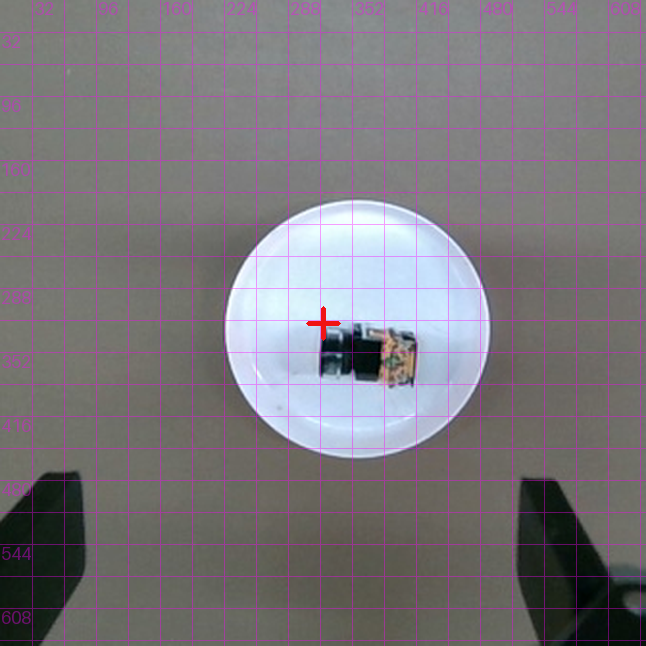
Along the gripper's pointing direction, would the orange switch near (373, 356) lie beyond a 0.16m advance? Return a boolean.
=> True
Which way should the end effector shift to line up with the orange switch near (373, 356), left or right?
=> Right
